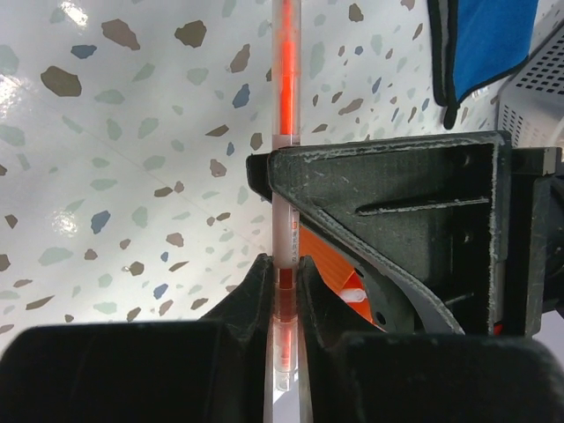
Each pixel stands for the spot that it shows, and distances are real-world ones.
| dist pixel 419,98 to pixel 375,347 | 413 mm |
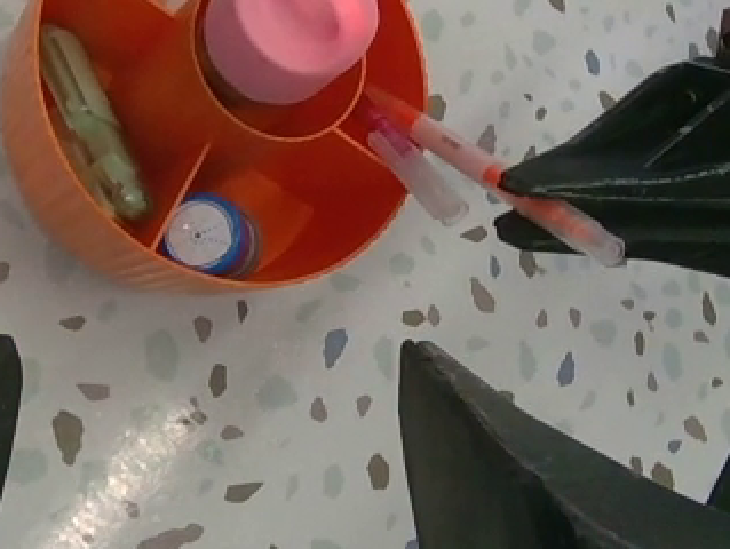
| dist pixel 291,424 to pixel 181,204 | 142 mm |
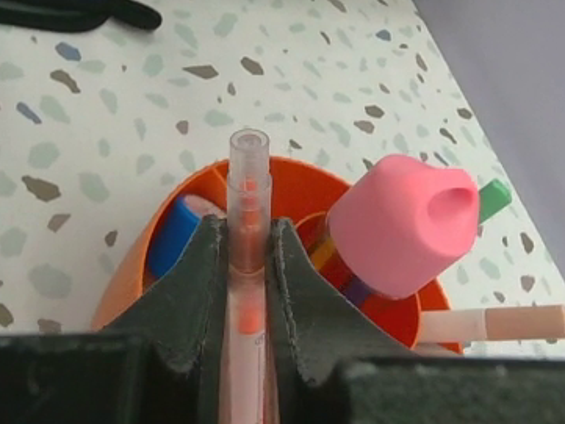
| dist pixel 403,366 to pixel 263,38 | 449 mm |
